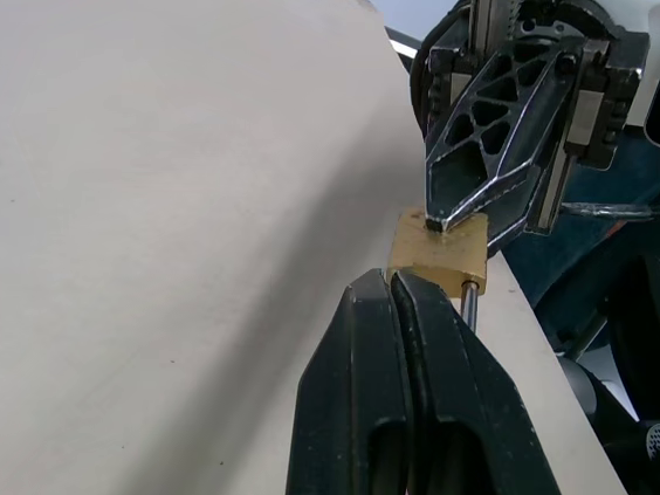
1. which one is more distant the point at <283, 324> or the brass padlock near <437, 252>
the point at <283, 324>
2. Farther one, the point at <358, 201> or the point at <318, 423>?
the point at <358, 201>
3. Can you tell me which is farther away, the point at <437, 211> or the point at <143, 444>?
the point at <143, 444>
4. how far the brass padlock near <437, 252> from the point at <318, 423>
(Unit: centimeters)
6 cm
